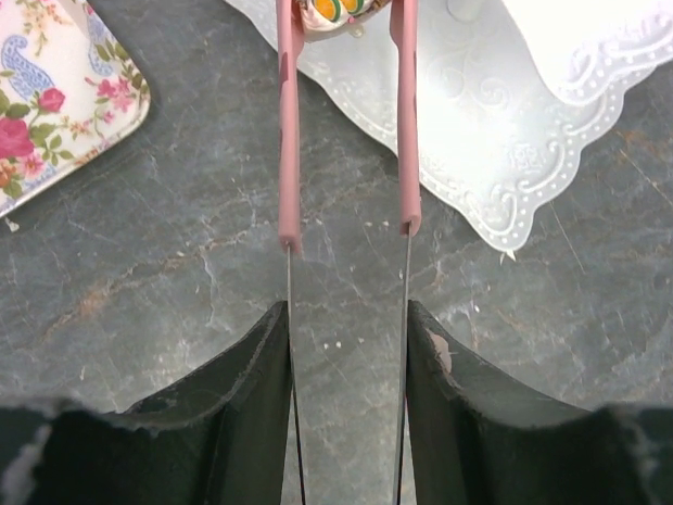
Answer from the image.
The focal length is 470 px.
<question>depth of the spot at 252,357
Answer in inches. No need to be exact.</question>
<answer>4 inches.</answer>
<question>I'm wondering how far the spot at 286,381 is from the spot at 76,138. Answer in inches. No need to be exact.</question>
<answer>8 inches.</answer>
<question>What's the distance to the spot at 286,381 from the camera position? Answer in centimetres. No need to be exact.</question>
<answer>12 centimetres.</answer>
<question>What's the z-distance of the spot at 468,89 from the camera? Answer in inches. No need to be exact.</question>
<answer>12 inches.</answer>
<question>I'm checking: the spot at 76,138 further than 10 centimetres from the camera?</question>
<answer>Yes.</answer>
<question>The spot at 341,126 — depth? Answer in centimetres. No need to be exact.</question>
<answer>29 centimetres.</answer>
